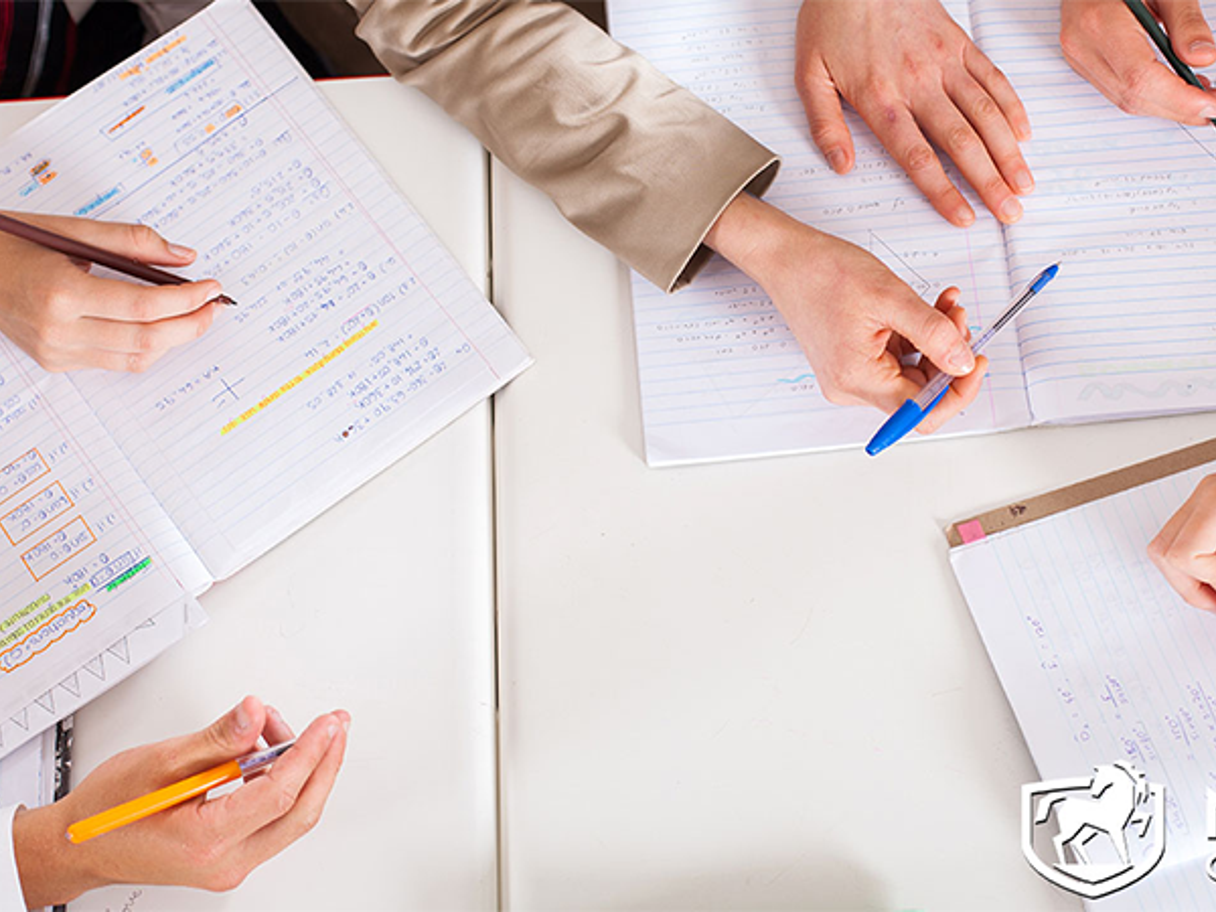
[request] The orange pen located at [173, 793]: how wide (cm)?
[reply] approx. 0.9 cm
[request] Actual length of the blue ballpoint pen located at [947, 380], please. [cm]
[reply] approx. 14.3 cm
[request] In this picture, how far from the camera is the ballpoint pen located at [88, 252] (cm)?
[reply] approx. 76.5 cm
